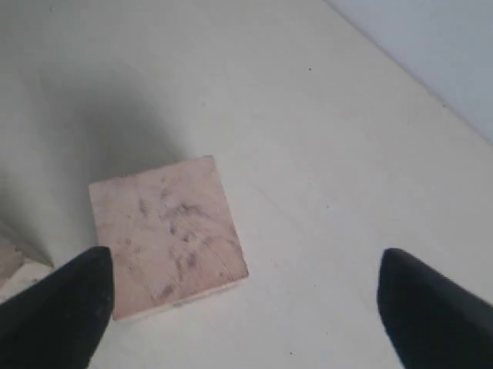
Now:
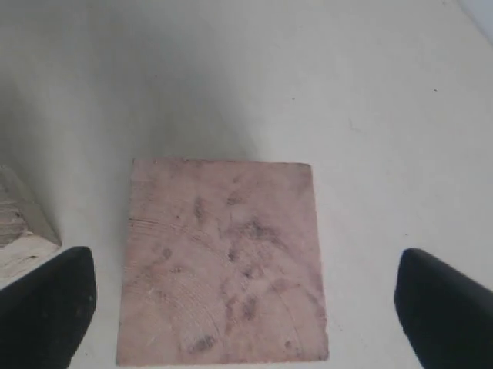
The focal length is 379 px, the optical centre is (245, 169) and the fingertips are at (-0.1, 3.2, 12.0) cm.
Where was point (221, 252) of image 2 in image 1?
[165, 231]
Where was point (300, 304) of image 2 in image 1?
[224, 248]
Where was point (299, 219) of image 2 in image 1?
[212, 194]
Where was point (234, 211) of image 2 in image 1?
[167, 201]
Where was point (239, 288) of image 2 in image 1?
[182, 250]
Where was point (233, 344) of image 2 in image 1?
[186, 285]
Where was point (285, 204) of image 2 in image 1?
[200, 187]
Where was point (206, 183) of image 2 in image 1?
[143, 188]
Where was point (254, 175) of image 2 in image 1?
[175, 173]
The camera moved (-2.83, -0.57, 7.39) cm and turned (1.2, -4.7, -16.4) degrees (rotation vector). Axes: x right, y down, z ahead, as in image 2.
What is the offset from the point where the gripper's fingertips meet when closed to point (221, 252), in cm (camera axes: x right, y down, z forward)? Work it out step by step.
Same point in image 1: (165, 231)
Lens distortion: small
With the camera's turn undone = (165, 231) rotated by (-1.2, 4.7, 16.4) degrees = (181, 218)
Parallax in x = 181 − 221 = -40 px
Pixels from centre = 181 − 245 = -64 px
Depth = (focal length × move right − pixels from centre × move ahead) / parallax = (379 × (-2.83) − (-64) × 7.39) / (-40) = (-1072.57 − (-472.96)) / (-40) = -599.61 / (-40) = 15.0 cm
Right of the camera = (x − centre x) × depth / focal length = (221 − 245) × 15.0 / 379 = -0.9 cm
Down from the camera = (y − centre y) × depth / focal length = (252 − 169) × 15.0 / 379 = 3.3 cm
From the fingertips = (right, down, depth) − fingertips = (-0.9, 3.3, 15.0) − (-0.1, 3.2, 12.0) = (-0.8, 0.1, 3.0) cm
Between the fingers? no
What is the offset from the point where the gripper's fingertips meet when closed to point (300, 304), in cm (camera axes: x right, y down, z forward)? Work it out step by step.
Same point in image 1: (224, 248)
Lens distortion: small
With the camera's turn undone = (224, 248) rotated by (-1.2, 4.7, 16.4) degrees = (232, 251)
Parallax in x = 232 − 300 = -68 px
Pixels from centre = 232 − 245 = -13 px
Depth = (focal length × move right − pixels from centre × move ahead) / parallax = (379 × (-2.83) − (-13) × 7.39) / (-68) = (-1072.57 − (-96.07)) / (-68) = -976.5 / (-68) = 14.4 cm
Right of the camera = (x − centre x) × depth / focal length = (300 − 245) × 14.4 / 379 = 2.1 cm
Down from the camera = (y − centre y) × depth / focal length = (304 − 169) × 14.4 / 379 = 5.1 cm
From the fingertips = (right, down, depth) − fingertips = (2.1, 5.1, 14.4) − (-0.1, 3.2, 12.0) = (2.2, 1.9, 2.4) cm
Between the fingers? no
